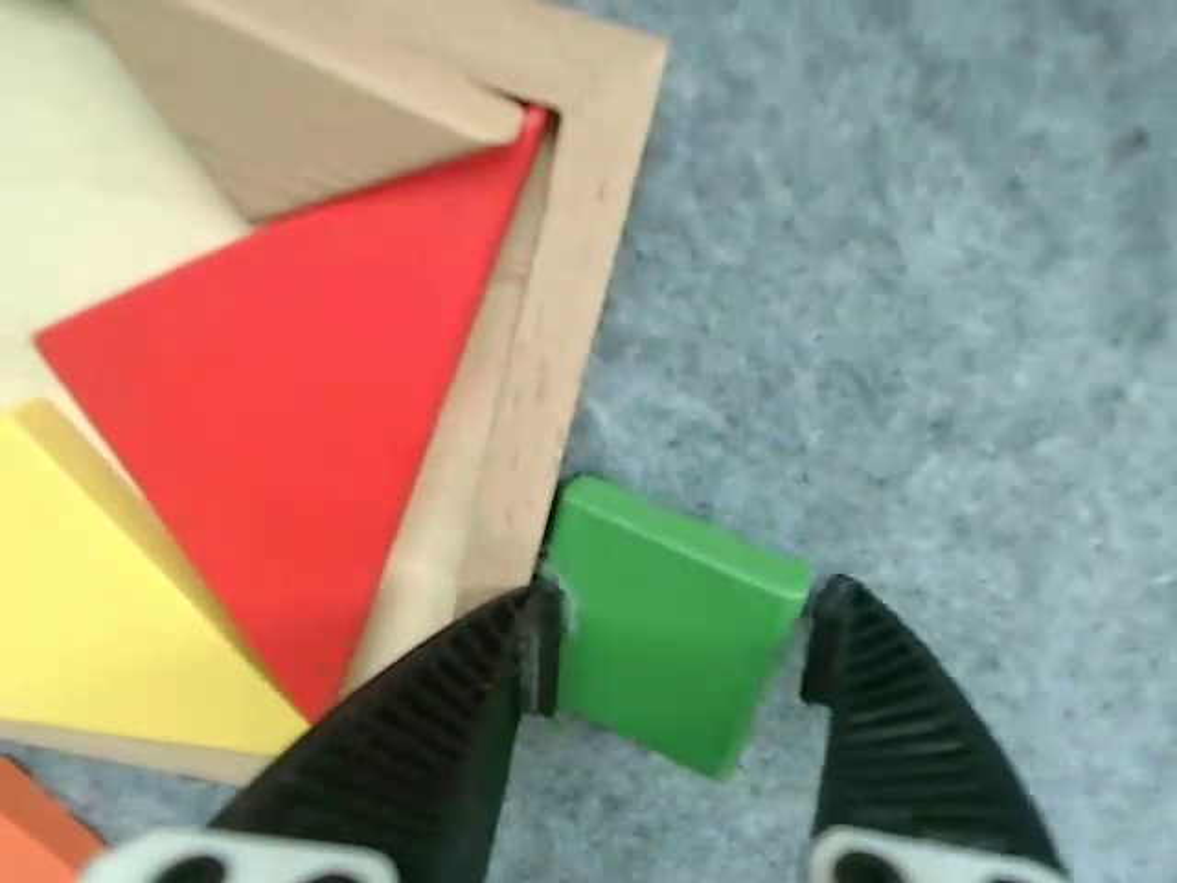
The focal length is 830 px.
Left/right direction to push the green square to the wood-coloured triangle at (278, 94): left.
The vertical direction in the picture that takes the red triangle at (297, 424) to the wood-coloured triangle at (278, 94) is up.
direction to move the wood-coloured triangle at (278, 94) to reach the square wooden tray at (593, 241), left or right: right
